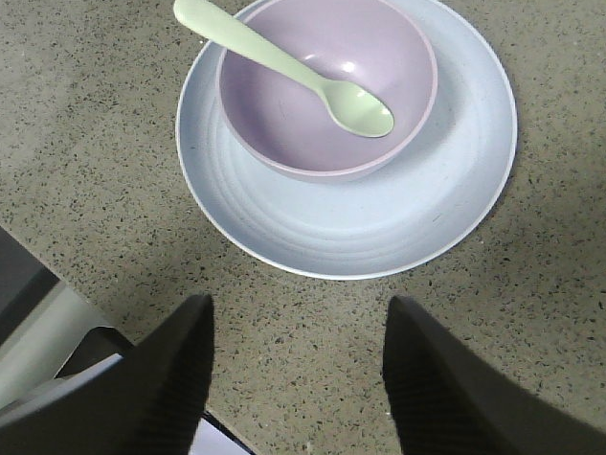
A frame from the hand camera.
The surface at (235, 194) has a depth from the camera of 318 millimetres.
Seen from the camera, the surface at (164, 397) lies at a depth of 80 millimetres.
Between the surface at (567, 73) and the surface at (496, 329), the one lying at greater depth is the surface at (567, 73).
Measured point to point, the surface at (164, 397) and the surface at (85, 171) are 305 millimetres apart.
Measured point to point, the surface at (496, 329) and the surface at (303, 442) are 136 millimetres apart.
In this image, the depth of the surface at (471, 257) is roughly 312 millimetres.
Relative to the camera, the surface at (303, 442) sits at a depth of 285 millimetres.
In the real scene, the surface at (235, 194) and the surface at (471, 257) are separated by 161 millimetres, point to point.
